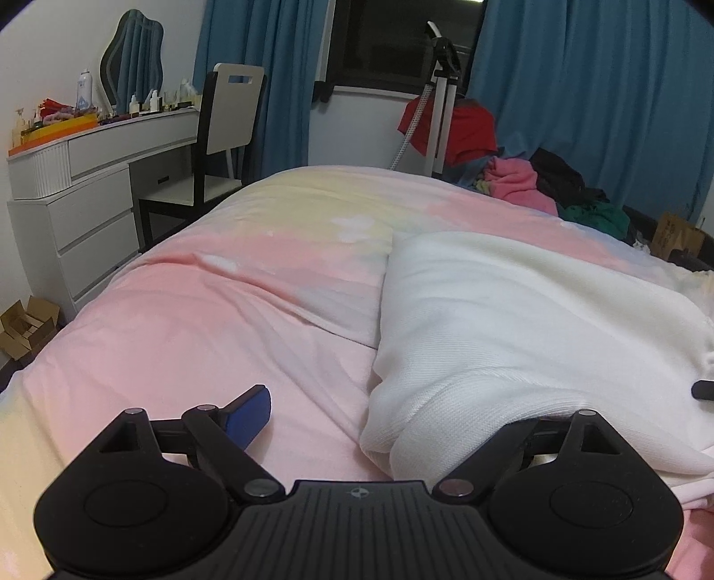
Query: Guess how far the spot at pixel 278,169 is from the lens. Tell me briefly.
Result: About 1.70 m from the camera.
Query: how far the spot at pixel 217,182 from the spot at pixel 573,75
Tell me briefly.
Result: About 1.84 m, straight-line.
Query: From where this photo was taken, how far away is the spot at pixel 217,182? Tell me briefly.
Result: That's 1.37 m.
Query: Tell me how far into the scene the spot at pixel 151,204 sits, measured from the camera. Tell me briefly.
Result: 1.19 m or so.
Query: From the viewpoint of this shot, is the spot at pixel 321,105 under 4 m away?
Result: Yes.
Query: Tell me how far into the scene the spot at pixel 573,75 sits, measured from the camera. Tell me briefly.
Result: Around 1.09 m.
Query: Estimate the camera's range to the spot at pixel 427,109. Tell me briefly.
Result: 1.12 m or so.
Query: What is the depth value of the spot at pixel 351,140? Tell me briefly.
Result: Depth: 1.64 m.
